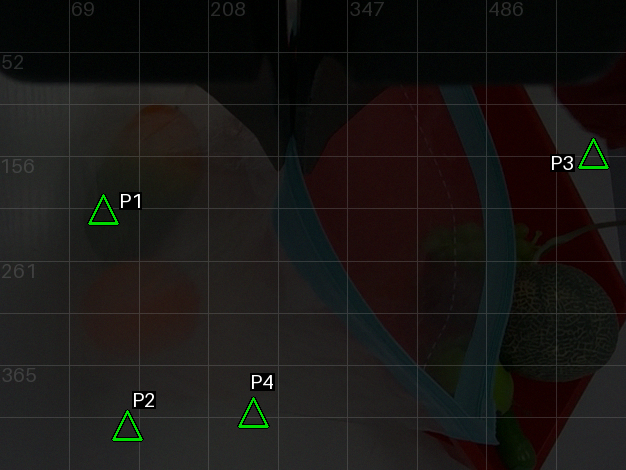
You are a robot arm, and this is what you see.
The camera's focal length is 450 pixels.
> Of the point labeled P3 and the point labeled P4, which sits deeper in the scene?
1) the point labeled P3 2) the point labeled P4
1) the point labeled P3
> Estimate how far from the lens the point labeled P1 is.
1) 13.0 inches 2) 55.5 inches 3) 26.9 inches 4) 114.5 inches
1) 13.0 inches
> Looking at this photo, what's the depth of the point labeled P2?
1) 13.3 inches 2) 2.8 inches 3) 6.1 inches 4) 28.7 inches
1) 13.3 inches
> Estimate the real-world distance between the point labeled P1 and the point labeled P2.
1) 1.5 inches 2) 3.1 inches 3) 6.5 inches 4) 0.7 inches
3) 6.5 inches
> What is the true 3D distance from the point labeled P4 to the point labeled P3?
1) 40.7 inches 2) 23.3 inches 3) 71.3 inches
2) 23.3 inches
